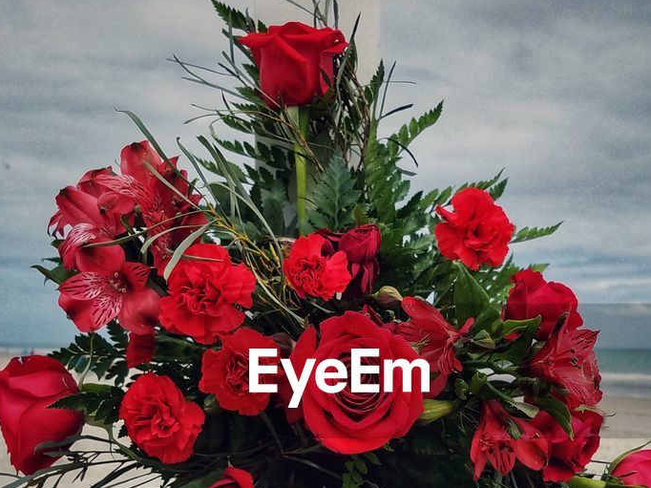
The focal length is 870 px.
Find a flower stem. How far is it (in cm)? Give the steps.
Pixel: (301, 160)
Endpoints: (299, 108), (302, 234)
Size in pixels = √((302 − 299)² + (234 − 108)²) = 126 px
Actual size ≈ 7.5 cm
Distance = focal length × actual size ÷ size in pixels = 870 × 7.5 ÷ 126 = 51.8 cm
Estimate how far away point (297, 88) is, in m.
0.503
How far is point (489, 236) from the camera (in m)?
0.452
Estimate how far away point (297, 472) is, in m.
0.503
